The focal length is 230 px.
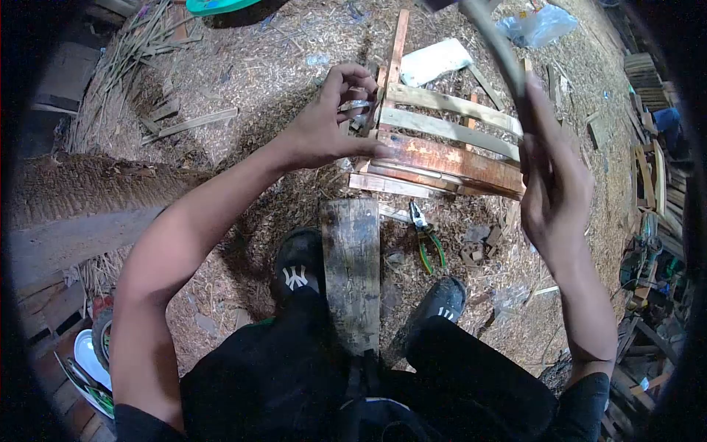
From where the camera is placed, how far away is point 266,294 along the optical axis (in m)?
0.54

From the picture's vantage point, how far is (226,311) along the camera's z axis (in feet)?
1.77

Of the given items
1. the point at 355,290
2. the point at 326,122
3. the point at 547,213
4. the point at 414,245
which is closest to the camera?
the point at 547,213

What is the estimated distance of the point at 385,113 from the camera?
23.1 centimetres

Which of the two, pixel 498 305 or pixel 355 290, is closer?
pixel 355 290

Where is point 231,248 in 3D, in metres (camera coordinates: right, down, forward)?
(-0.306, 0.049, 0.491)

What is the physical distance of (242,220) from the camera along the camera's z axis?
0.45 meters

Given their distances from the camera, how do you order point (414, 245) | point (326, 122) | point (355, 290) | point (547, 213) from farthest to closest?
point (414, 245) > point (355, 290) > point (326, 122) > point (547, 213)

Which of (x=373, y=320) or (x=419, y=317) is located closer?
(x=373, y=320)

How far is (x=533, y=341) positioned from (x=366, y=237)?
2.556 ft

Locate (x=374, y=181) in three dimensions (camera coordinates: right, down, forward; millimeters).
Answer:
(36, -98, 473)

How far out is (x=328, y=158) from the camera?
9.17 inches

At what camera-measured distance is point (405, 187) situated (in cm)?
48.2

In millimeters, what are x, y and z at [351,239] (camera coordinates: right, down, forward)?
(-10, 22, 443)

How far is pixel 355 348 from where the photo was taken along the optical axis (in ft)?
1.60

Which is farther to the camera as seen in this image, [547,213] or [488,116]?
[488,116]

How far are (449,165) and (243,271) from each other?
1.693 ft

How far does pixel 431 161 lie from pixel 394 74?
0.396 feet

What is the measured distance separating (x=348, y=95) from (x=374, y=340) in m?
0.50

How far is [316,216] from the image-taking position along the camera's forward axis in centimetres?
49.2

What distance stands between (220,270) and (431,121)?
591mm

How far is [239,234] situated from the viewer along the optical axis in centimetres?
47.4

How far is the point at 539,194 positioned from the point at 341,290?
1.328 ft
